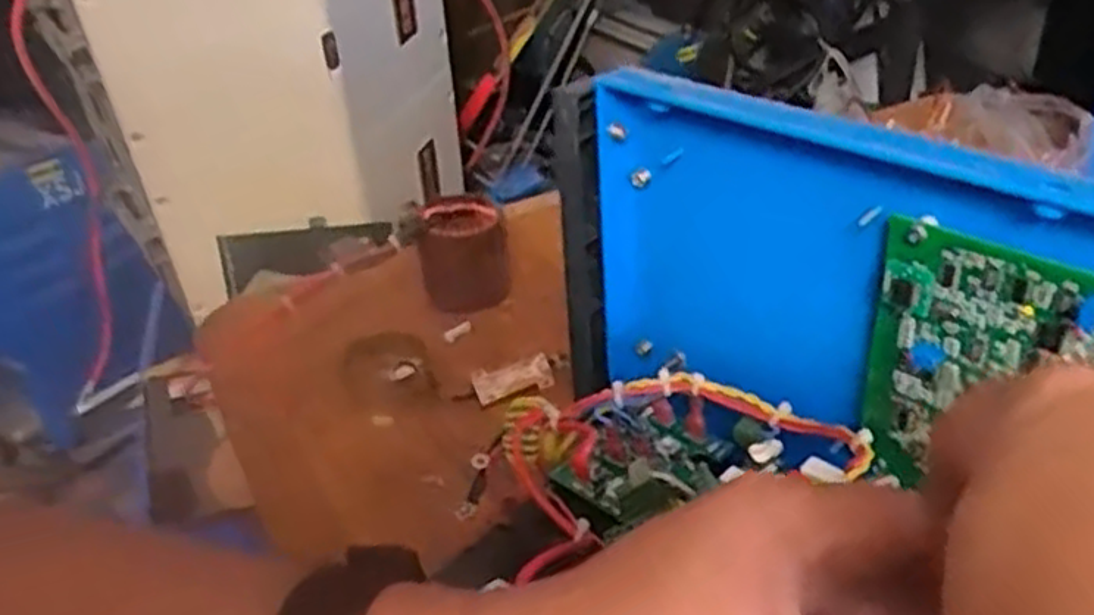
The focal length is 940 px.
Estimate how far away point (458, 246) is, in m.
0.66
